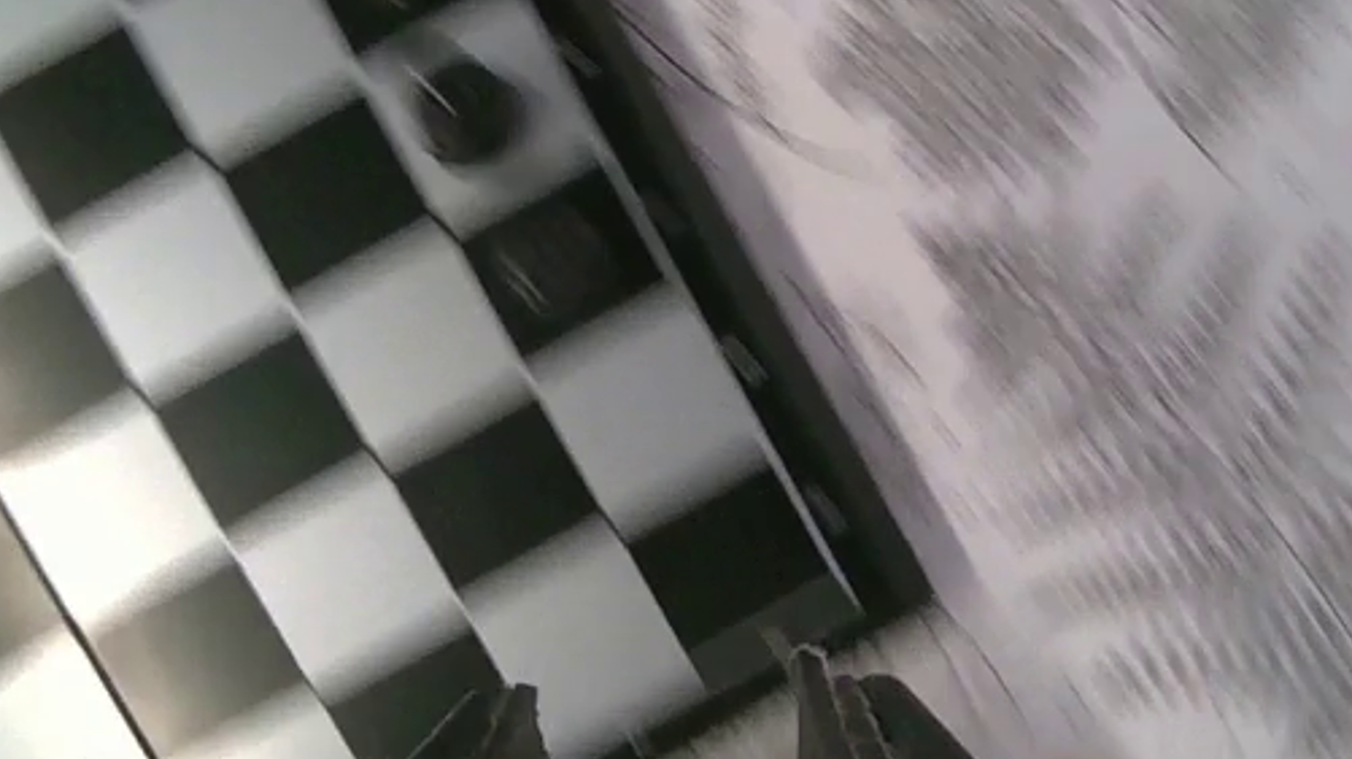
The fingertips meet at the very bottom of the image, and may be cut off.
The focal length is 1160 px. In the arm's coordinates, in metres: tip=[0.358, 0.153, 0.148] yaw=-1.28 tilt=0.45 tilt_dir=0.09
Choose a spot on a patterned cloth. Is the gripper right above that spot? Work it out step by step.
Patterned cloth: at (1221, 12)
Going straight down, the gripper lands at: (644, 519)
Error right in the picture ~ 0.117 m
Error up in the picture ~ 0.098 m
Picture right, in the arm's axes = (cos(yaw), sin(yaw)) = (cos(-1.28), sin(-1.28)) = (0.287, -0.958)
Picture up, in the arm's axes = (-sin(yaw), cos(yaw)) = (0.958, 0.287)
Move = error right * picture right + error up * picture up = 0.117 * (0.287, -0.958) + 0.098 * (0.958, 0.287) = (0.127, -0.084) m
New position = tip + move = (0.358, 0.153) + (0.127, -0.084) = (0.485, 0.069) m
Length of the move = sqrt(0.127**2 + (-0.084)**2) = 0.152 m
Lined up (within 0.02 m)? 0.152 >= 0.02, so no
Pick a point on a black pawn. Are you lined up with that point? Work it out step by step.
Black pawn: at (465, 101)
Going straight down, the gripper lands at: (644, 519)
Error right in the picture ~ -0.031 m
Error up in the picture ~ 0.076 m
Picture right, in the arm's axes = (cos(yaw), sin(yaw)) = (cos(-1.28), sin(-1.28)) = (0.287, -0.958)
Picture up, in the arm's axes = (-sin(yaw), cos(yaw)) = (0.958, 0.287)
Move = error right * picture right + error up * picture up = -0.031 * (0.287, -0.958) + 0.076 * (0.958, 0.287) = (0.064, 0.052) m
New position = tip + move = (0.358, 0.153) + (0.064, 0.052) = (0.422, 0.205) m
Length of the move = sqrt(0.064**2 + 0.052**2) = 0.082 m
Lined up (within 0.02 m)? 0.082 >= 0.02, so no
